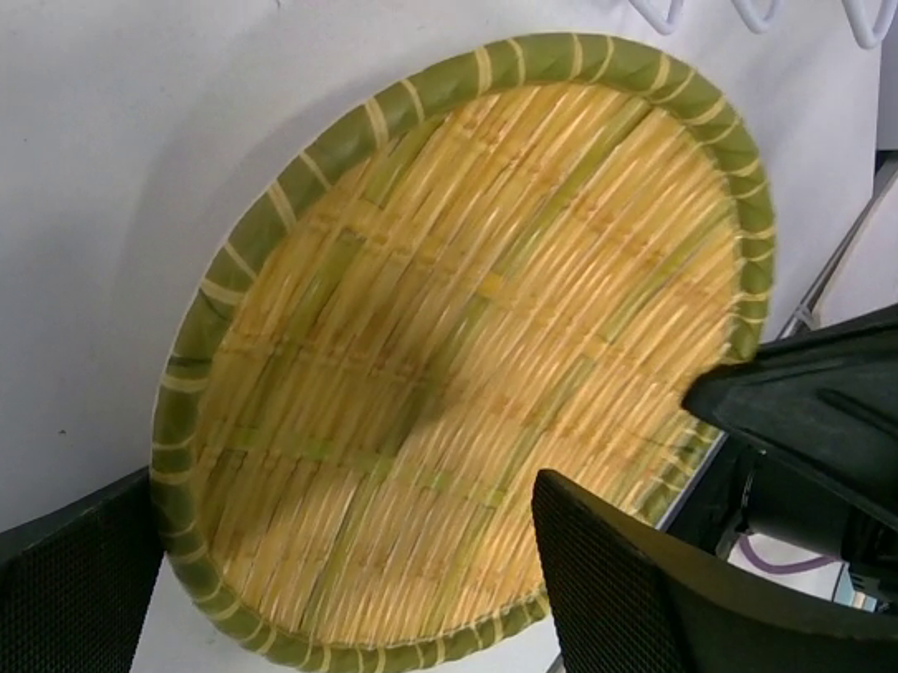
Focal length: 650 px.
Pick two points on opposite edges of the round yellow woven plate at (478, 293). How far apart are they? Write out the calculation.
Actual span ≈ 16.0 cm
Edge pixels: (185, 585), (736, 115)
Span in pixels = √((736 - 185)² + (585 - 115)²) = 724 px
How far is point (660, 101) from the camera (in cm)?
13.6
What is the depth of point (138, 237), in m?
0.132
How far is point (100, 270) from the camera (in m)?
0.129
